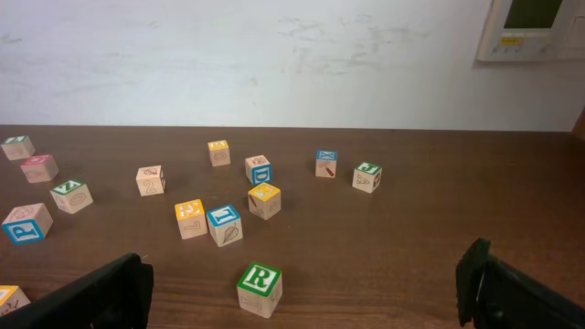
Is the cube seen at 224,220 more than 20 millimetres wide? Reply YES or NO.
YES
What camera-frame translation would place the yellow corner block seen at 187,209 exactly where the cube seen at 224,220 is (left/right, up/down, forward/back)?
Right: 46 millimetres; down: 10 millimetres; back: 16 millimetres
